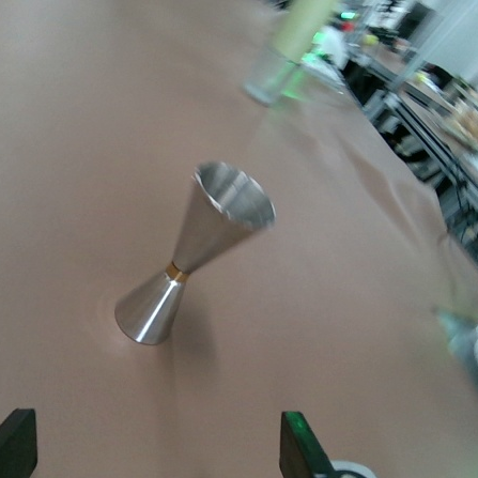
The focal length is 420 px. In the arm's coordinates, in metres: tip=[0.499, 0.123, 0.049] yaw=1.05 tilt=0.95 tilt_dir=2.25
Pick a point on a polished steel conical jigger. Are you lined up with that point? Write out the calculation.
Polished steel conical jigger: pixel (229, 209)
Spot straight below the gripper: (110, 465)
Offset right in the image ≈ 0.018 m
Offset up in the image ≈ 0.100 m
Image right, in the arm's axes = (cos(yaw), sin(yaw)) = (cos(1.05), sin(1.05)) = (0.498, 0.867)
Image up, in the arm's axes = (-sin(yaw), cos(yaw)) = (-0.867, 0.498)
Move = offset right × image right + offset up × image up = 0.018 × (0.498, 0.867) + 0.100 × (-0.867, 0.498) = (-0.078, 0.065) m
Goal = tip + move = (0.499, 0.123) + (-0.078, 0.065) = (0.421, 0.188) m
Distance to move = √((-0.078)² + 0.065²) = 0.102 m
Lined up (within 0.02 m)? 0.102 ≥ 0.02, so no
